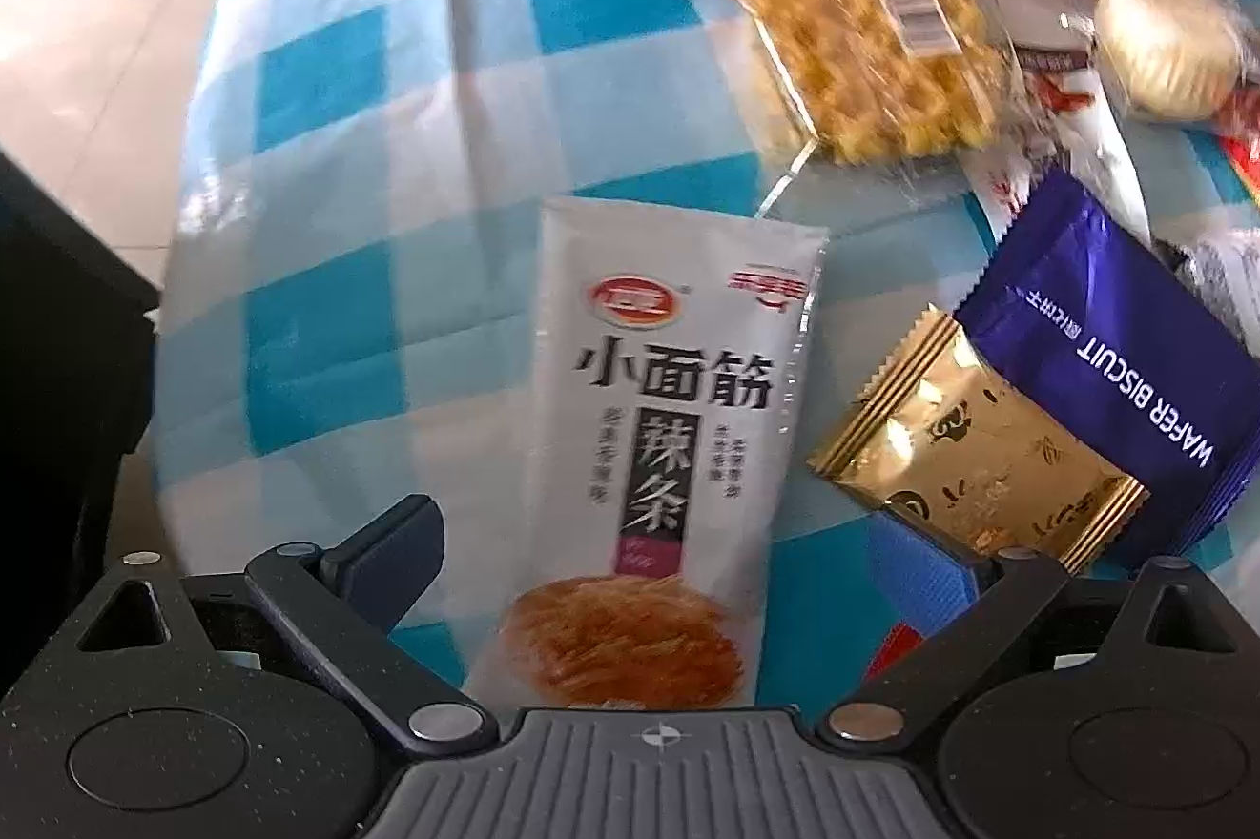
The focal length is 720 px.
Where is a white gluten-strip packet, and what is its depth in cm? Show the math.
Pixel: (663, 429)
Endpoints: (531, 448), (779, 488)
Span in pixels = √((779 - 531)² + (488 - 448)²) = 251 px
Actual span ≈ 5.5 cm
Depth = focal length × actual span / span in pixels = 720 × 5.5 / 251 = 15.8 cm
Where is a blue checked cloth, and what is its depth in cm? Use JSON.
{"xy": [358, 86], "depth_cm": 21.8}
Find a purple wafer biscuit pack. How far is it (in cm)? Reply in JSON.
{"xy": [1130, 353], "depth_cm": 15.6}
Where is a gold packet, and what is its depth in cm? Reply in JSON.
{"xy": [978, 458], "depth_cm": 16.0}
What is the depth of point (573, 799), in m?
0.051
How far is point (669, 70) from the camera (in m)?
0.213
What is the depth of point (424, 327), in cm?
18.6
